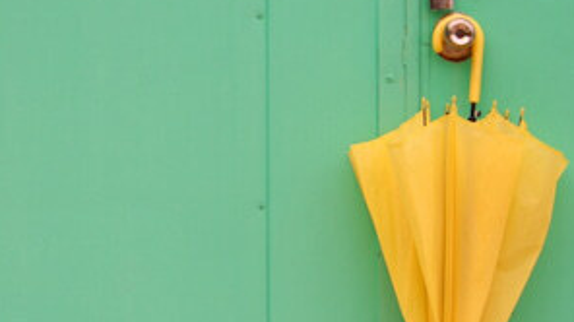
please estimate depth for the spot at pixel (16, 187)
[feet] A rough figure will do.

6

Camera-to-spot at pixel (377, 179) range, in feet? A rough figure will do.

6

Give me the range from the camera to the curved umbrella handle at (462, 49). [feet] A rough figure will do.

6

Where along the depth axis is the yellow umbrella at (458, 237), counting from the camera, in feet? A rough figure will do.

6

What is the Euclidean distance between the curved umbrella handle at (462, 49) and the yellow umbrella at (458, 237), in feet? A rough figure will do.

1

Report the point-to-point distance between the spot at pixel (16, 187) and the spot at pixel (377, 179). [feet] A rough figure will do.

2

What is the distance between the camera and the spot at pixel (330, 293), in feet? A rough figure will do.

6

